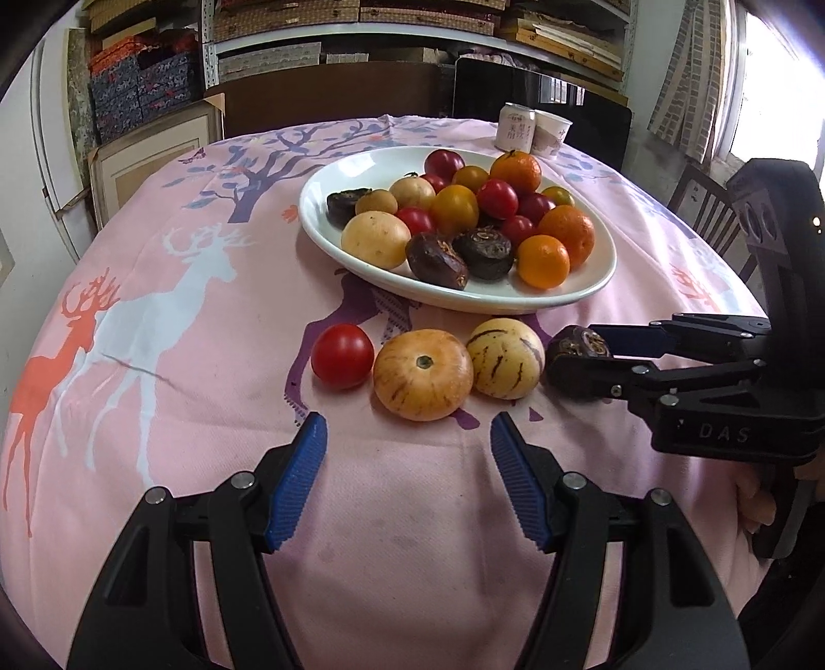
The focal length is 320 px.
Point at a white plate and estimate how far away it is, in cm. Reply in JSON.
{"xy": [515, 304], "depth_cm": 15.0}
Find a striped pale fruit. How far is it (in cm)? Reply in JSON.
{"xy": [506, 357], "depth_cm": 13.5}
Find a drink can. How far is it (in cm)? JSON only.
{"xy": [512, 129], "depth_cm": 42.5}
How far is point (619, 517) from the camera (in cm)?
6.0
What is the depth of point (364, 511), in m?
0.113
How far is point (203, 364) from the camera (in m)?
0.149
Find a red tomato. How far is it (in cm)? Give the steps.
Pixel: (342, 355)
Endpoints: (342, 323), (342, 390)
Span in pixels = 390 - 323 = 67 px
Actual span ~ 3.1 cm
Distance from the camera = focal length * actual span / span in pixels = 320 * 3.1 / 67 = 14.8 cm
